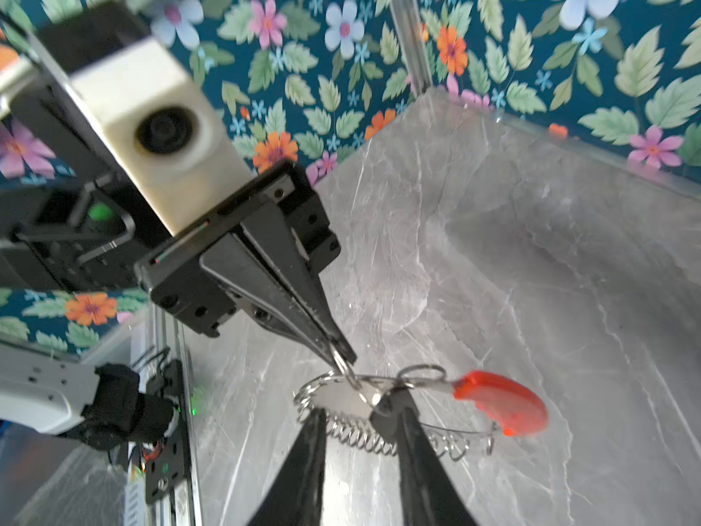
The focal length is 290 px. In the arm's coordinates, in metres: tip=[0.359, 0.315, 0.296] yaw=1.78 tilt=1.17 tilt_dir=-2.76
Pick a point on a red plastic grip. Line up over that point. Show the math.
Red plastic grip: at (515, 408)
Where the gripper would land: (461, 475)
Error right in the picture: about 0.054 m
Error up in the picture: about 0.018 m
Picture right, in the arm's axes = (cos(yaw), sin(yaw)) = (cos(1.78), sin(1.78)) = (-0.208, 0.978)
Picture up, in the arm's axes = (-sin(yaw), cos(yaw)) = (-0.978, -0.208)
Move = error right * picture right + error up * picture up = 0.054 * (-0.208, 0.978) + 0.018 * (-0.978, -0.208) = (-0.029, 0.049) m
Target = tip + move = (0.359, 0.315) + (-0.029, 0.049) = (0.330, 0.364) m
Length of the move = sqrt((-0.029)^2 + 0.049^2) = 0.057 m
Already lined up (within 0.02 m)? 0.057 >= 0.02, so no
